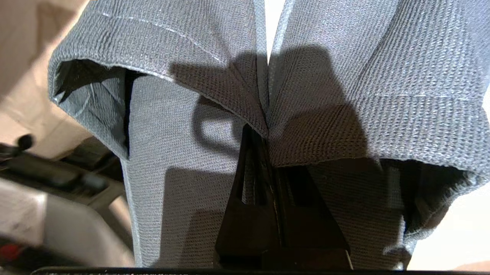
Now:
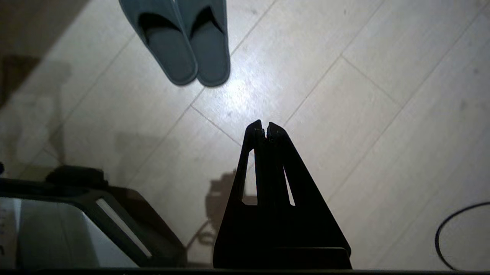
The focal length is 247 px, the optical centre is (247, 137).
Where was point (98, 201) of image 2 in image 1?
[111, 205]
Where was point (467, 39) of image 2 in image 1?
out of view
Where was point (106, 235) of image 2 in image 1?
[114, 246]
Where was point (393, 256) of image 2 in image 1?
out of view
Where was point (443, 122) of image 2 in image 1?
out of view
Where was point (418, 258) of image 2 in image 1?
out of view
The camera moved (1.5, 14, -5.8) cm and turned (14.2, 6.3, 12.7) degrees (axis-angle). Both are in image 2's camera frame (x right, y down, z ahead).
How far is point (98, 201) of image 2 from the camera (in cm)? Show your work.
Same point in image 1: (111, 205)
Lens distortion: small
Without the rotation = (111, 205) rotated by (-14.2, -6.3, -12.7) degrees = (82, 325)
Parallax in y = 325 − 201 = 124 px
Pixels from centre = 325 − 137 = 188 px
Depth = (focal length × move down − pixels from centre × move ahead) ÷ parallax = (247 × 14 − 188 × (-5.8)) ÷ 124 = (3458 − (-1090.4)) ÷ 124 = 4548.4 ÷ 124 = 36.7 cm
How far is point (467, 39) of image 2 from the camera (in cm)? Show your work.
Same point in image 1: out of view, so can't triangulate
Depth by eye ≈ 58.7 cm
